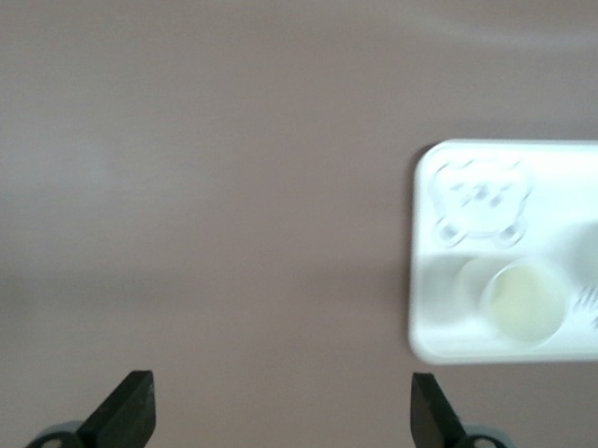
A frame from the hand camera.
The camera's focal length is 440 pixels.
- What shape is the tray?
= The tray looks rectangular with rounded corners.
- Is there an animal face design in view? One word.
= Yes
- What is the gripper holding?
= The gripper isn't holding anything.
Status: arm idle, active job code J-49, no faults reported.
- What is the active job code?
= The active job code is J-49.
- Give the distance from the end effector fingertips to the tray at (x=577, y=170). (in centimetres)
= 41.2
